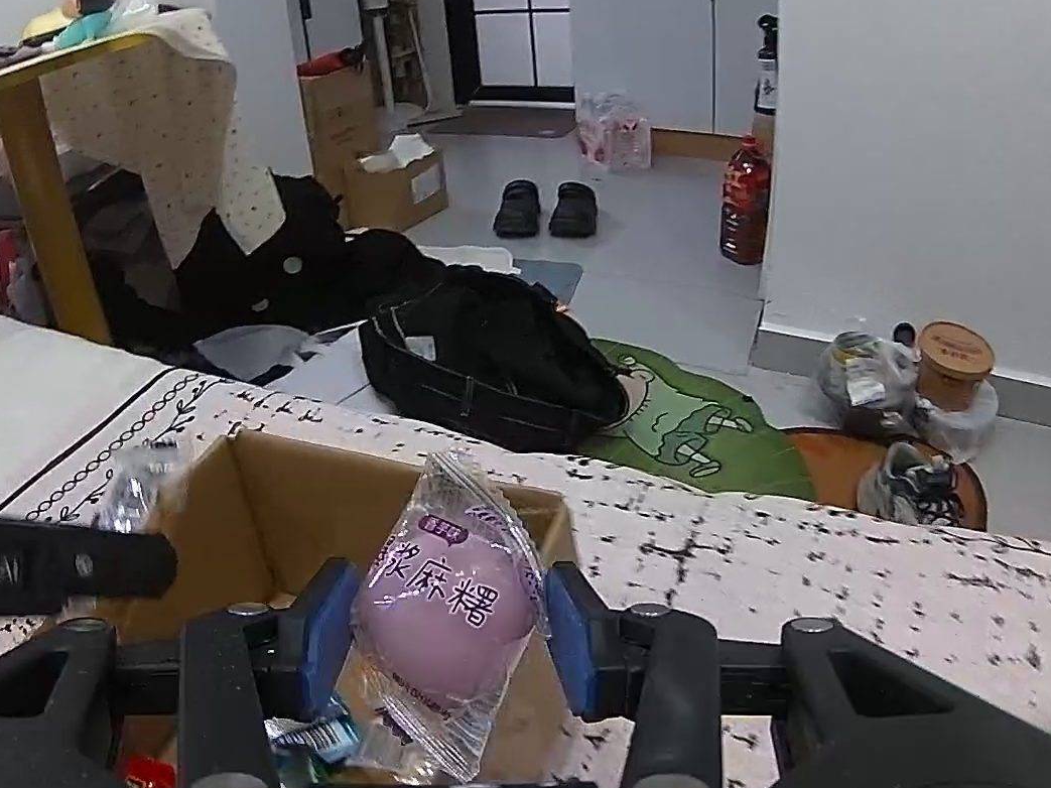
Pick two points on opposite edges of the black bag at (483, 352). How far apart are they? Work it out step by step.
Real size ≈ 40.1 cm
Endpoints: (371, 316), (627, 400)
Size in pixels = √((627 − 371)² + (400 − 316)²) = 269 px
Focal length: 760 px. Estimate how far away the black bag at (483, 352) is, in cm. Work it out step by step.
Distance = focal length × real size ÷ size in pixels = 760 × 40.1 ÷ 269 = 113.3 cm
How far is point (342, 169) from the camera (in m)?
1.91
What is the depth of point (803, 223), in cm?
114.4
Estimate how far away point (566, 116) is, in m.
2.78
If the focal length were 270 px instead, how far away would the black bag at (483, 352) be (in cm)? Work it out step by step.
Distance = focal length × real size ÷ size in pixels = 270 × 40.1 ÷ 269 = 40.2 cm
